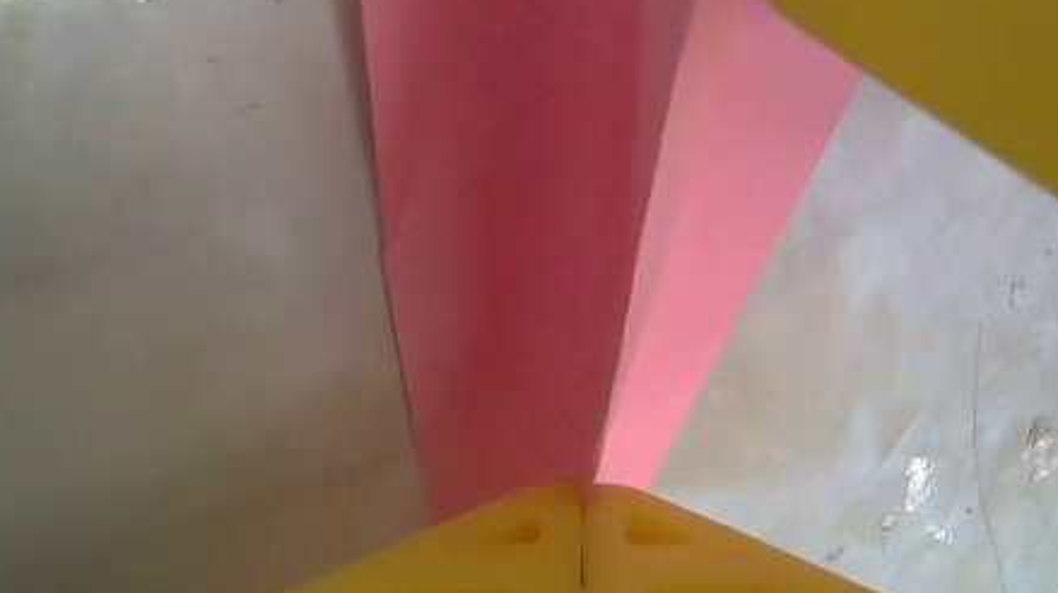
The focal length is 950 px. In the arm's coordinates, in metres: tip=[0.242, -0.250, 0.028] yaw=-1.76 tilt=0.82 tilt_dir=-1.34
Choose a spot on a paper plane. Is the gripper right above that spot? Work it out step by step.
Paper plane: pixel (521, 131)
Going straight down, the gripper lands at: (507, 491)
Offset right in the picture ≈ 0.000 m
Offset up in the picture ≈ 0.039 m
Picture right, in the arm's axes = (cos(yaw), sin(yaw)) = (cos(-1.76), sin(-1.76)) = (-0.188, -0.982)
Picture up, in the arm's axes = (-sin(yaw), cos(yaw)) = (0.982, -0.188)
Move = offset right × picture right + offset up × picture up = 0.000 × (-0.188, -0.982) + 0.039 × (0.982, -0.188) = (0.038, -0.007) m
Target = tip + move = (0.242, -0.250) + (0.038, -0.007) = (0.280, -0.257) m
Length of the move = √(0.038² + (-0.007)²) = 0.039 m
Lined up (within 0.02 m)? 0.039 ≥ 0.02, so no
